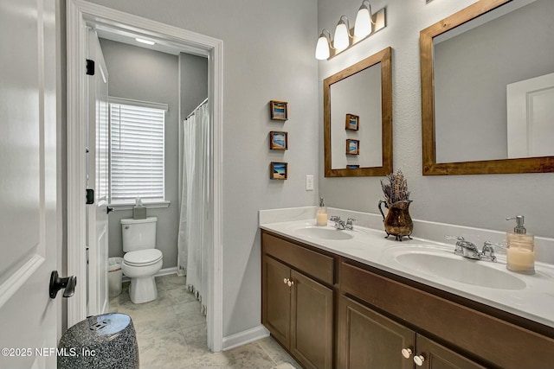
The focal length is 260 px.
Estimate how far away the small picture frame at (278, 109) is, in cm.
204.1
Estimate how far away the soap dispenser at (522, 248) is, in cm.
98.8
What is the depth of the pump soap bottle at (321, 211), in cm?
197.1
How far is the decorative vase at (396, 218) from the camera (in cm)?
146.5
